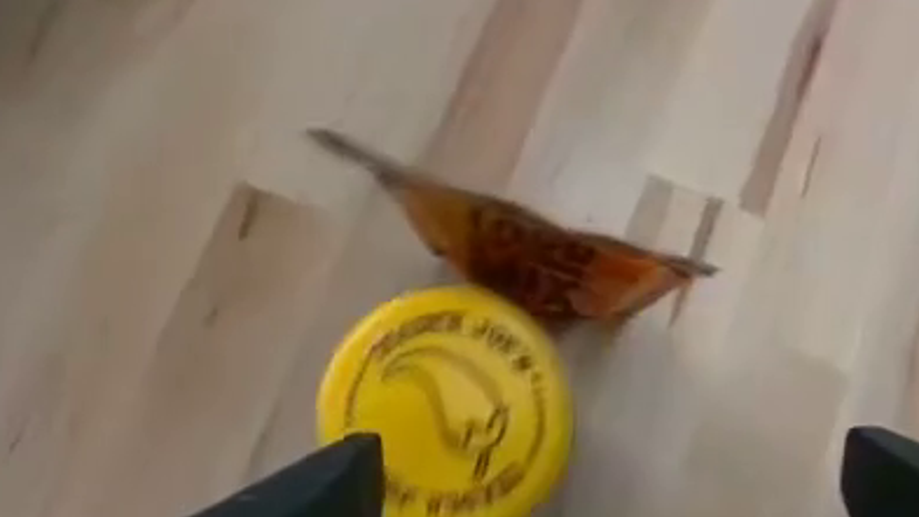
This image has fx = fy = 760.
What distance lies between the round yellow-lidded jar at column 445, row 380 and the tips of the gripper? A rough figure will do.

0.04 meters

